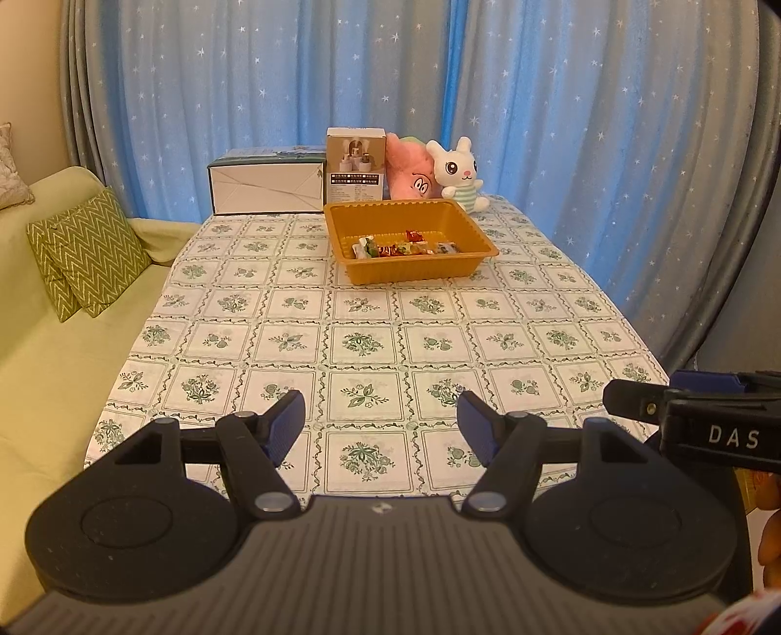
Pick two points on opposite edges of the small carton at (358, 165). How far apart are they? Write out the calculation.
True span ≈ 13.1 cm
Opposite edges: (326, 165), (384, 165)
Span in pixels = 384 − 326 = 58 px
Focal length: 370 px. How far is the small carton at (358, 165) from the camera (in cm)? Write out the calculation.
Distance = focal length × true span ÷ span in pixels = 370 × 13.1 ÷ 58 = 83.6 cm
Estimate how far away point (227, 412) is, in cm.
37.9
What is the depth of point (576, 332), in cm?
52.5
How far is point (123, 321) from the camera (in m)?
0.97
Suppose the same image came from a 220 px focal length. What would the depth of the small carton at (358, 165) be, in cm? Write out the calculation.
Distance = focal length × true span ÷ span in pixels = 220 × 13.1 ÷ 58 = 49.7 cm
